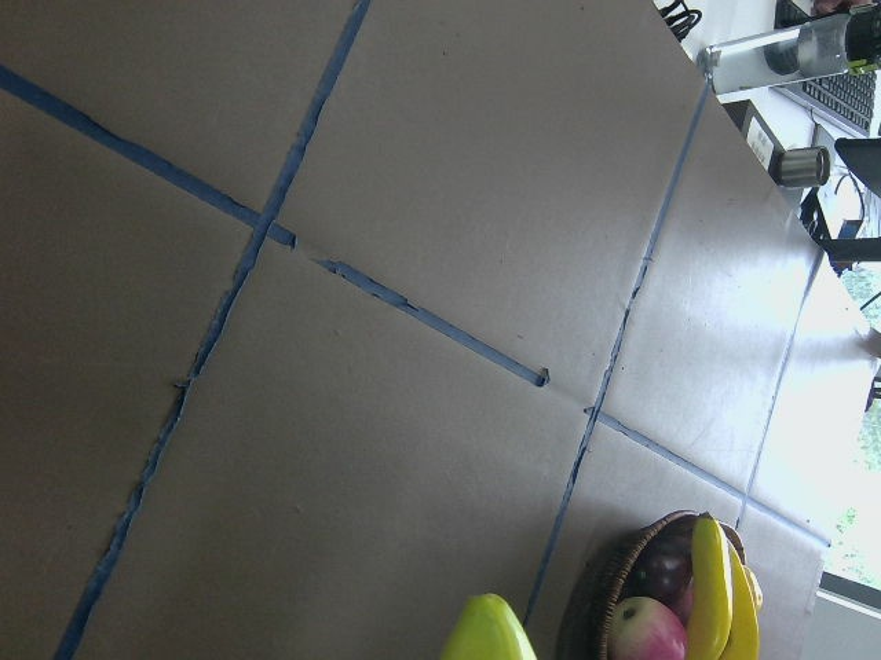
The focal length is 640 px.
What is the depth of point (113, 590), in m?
0.365
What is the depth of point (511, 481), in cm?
57.7
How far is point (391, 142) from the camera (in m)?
0.458
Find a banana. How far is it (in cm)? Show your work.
Location: (708, 629)
Edge pixels: (694, 586), (731, 587)
Span in the image = sqrt((731 - 694)^2 + (587 - 586)^2) = 37 px
Real span: about 3.7 cm
Depth = focal length * real span / span in the image = 640 * 3.7 / 37 = 64.0 cm
